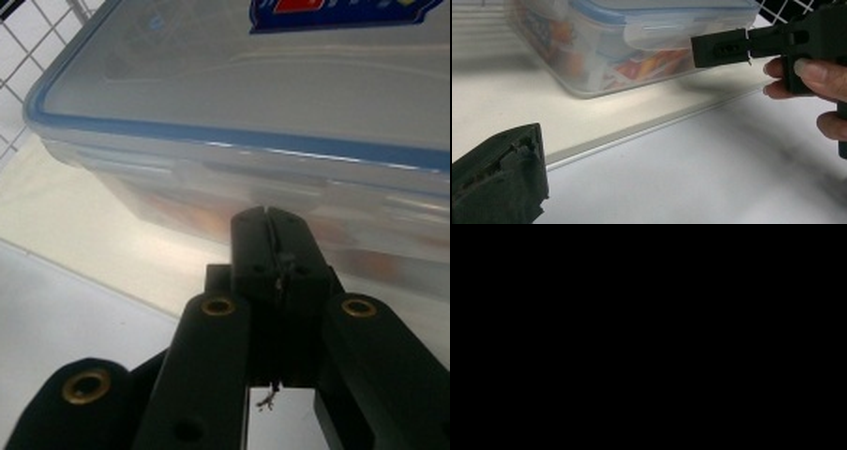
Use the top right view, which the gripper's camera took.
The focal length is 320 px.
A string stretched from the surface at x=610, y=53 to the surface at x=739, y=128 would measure 0.144 m.
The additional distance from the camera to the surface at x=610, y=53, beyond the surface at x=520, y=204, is 0.131 m.
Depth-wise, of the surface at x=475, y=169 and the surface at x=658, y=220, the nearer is the surface at x=475, y=169.
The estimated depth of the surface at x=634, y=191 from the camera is 0.196 m.
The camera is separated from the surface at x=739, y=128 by 0.284 m.
